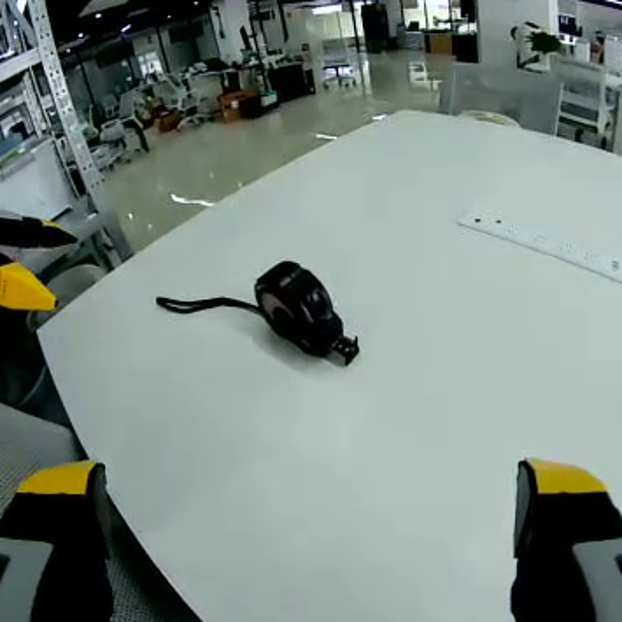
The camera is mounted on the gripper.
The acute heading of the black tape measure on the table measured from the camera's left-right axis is 16°.
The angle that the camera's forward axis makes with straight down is 48°.
